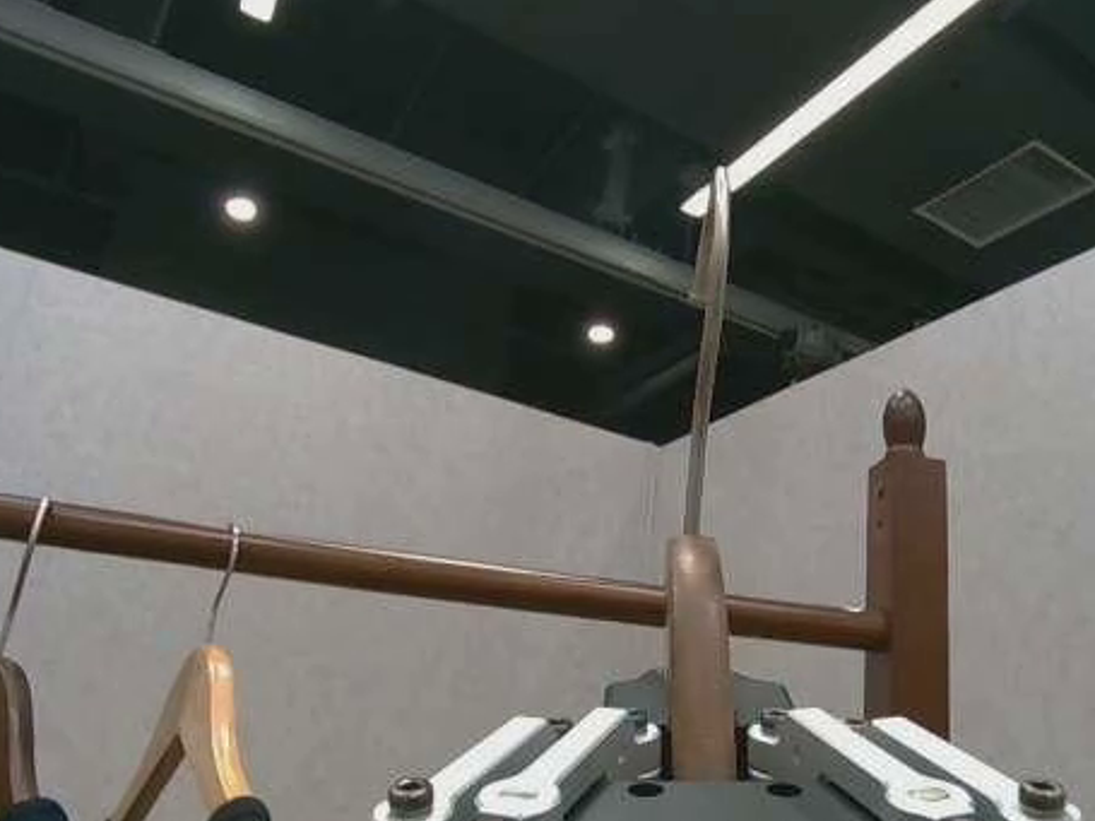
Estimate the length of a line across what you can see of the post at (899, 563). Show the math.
Actual size ≈ 4.6 cm
Edge pixels: (867, 563), (946, 563)
Size in the image = 946 - 867 = 79 px
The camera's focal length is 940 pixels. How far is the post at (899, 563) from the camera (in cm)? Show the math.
Distance from the camera = focal length * actual size / size in the image = 940 * 4.6 / 79 = 54.7 cm
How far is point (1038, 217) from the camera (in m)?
4.013
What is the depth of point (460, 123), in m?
4.508
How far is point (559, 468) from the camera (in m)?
2.470
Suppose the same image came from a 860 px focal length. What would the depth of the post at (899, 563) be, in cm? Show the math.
Distance from the camera = focal length * actual size / size in the image = 860 * 4.6 / 79 = 50.1 cm
